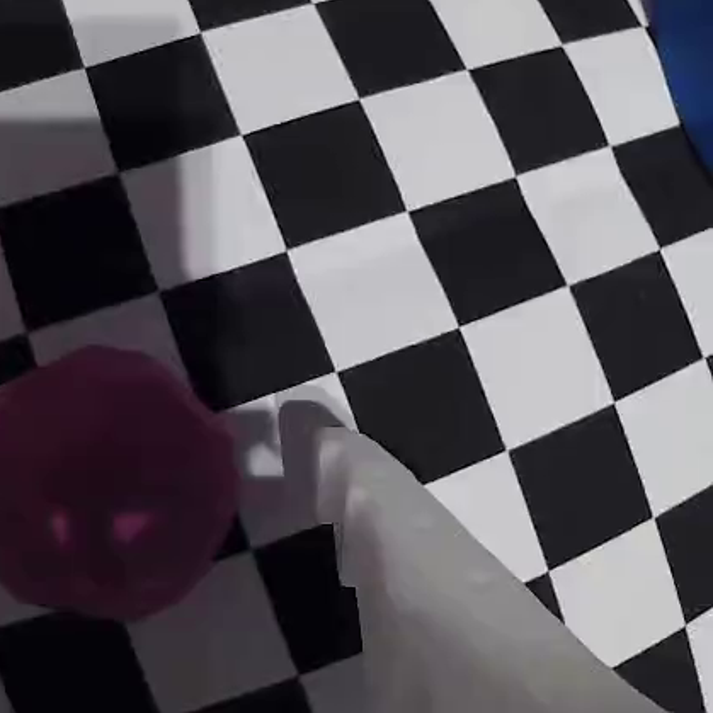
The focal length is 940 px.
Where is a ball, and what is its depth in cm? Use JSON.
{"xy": [99, 480], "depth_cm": 10.1}
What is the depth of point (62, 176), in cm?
14.2
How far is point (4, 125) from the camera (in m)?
0.144
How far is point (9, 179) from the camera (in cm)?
14.1
